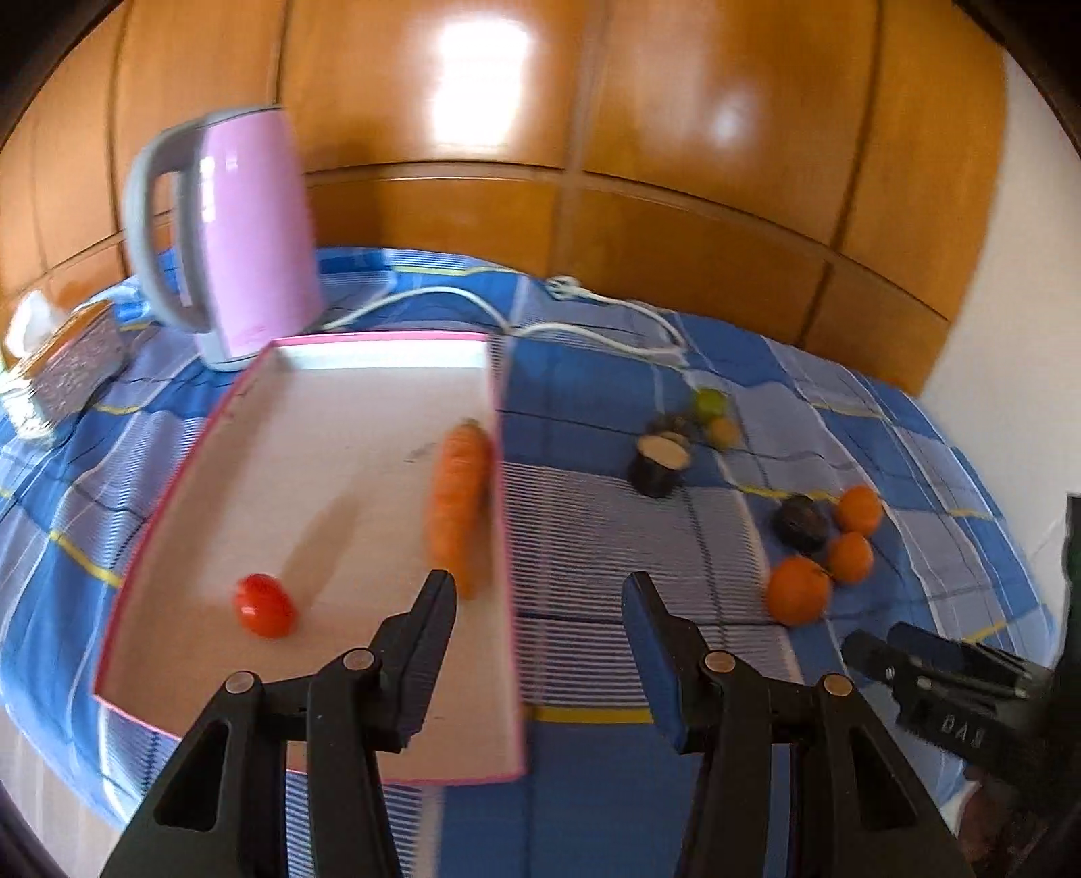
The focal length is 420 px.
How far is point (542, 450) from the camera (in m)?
0.27
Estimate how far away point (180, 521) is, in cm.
16.3
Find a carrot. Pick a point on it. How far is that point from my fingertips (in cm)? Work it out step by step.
Where the fingertips would meet: pixel (535, 577), depth ≈ 13.1 cm
Carrot: pixel (463, 465), depth ≈ 20.2 cm
Ahead = object depth - fingertip depth = 20.2 - 13.1 = 7.1 cm
Right of the fingertips ≈ -3.5 cm
Down from the fingertips ≈ -3.7 cm
Straight-line distance = sqrt(ahead^2 + right^2 + down^2) = sqrt(7.1^2 + (-3.5)^2 + (-3.7)^2) = 8.7 cm
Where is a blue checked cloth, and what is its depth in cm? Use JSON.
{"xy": [602, 803], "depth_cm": 11.9}
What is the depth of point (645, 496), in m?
0.25
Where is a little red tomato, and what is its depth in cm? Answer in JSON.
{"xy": [264, 608], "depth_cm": 13.4}
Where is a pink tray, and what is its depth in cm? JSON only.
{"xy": [305, 479], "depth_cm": 21.5}
